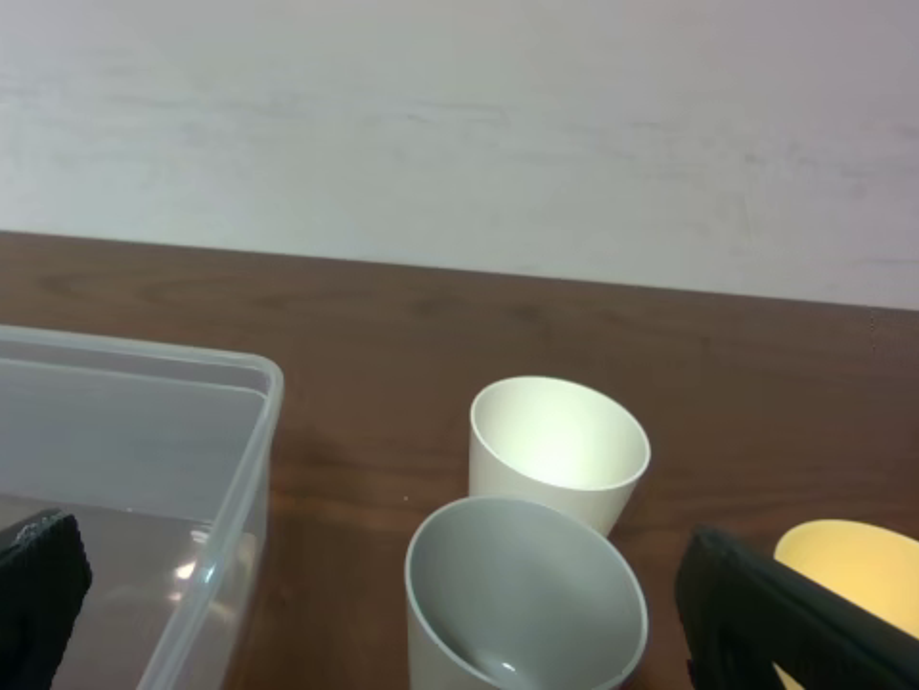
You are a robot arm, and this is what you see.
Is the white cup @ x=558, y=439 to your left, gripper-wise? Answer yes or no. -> No
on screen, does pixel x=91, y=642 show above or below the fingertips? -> Below
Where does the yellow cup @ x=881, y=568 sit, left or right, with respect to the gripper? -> Right
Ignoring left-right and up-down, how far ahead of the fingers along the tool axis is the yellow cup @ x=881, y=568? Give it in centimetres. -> 9.6 cm
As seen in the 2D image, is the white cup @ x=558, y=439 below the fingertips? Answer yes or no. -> No
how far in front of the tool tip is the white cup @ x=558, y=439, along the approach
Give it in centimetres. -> 18.5 cm
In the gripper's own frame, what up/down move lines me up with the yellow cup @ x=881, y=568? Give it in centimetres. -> 9.3 cm down
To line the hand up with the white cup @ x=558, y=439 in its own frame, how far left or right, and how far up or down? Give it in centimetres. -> 9.0 cm right / 9.8 cm down
